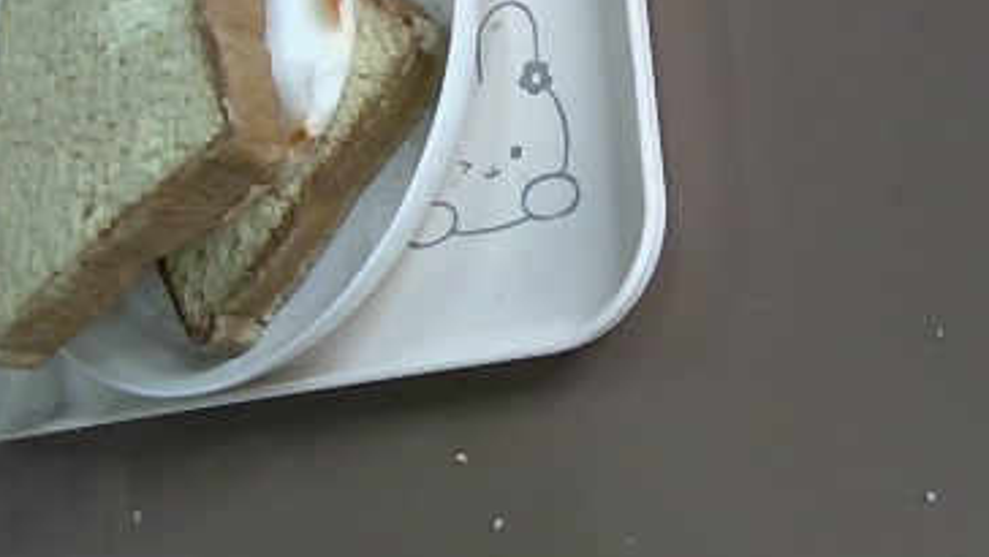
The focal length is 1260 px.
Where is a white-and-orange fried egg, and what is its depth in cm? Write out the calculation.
Pixel: (294, 1)
Opposite edges: (268, 29), (357, 19)
Span in pixels = sqrt((357 - 268)**2 + (29 - 19)**2) = 90 px
Physical span ~ 2.5 cm
Depth = focal length * physical span / span in pixels = 1260 * 2.5 / 90 = 35.0 cm
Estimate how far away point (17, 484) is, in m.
0.429
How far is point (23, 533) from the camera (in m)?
0.423
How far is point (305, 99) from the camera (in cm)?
33.7
